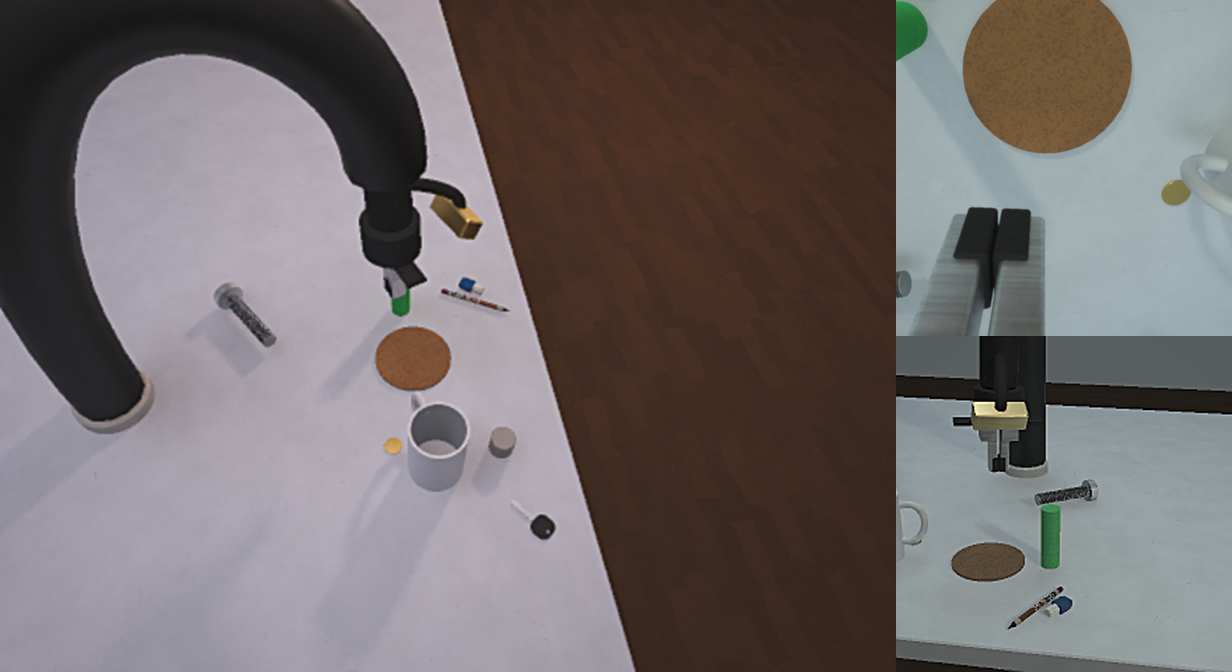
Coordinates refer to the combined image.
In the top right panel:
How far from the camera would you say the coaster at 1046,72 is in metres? The camera is 0.203 m from the coaster at 1046,72.
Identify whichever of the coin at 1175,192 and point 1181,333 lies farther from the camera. Point 1181,333 is more distant.
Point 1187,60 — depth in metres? Maybe 0.212 m.
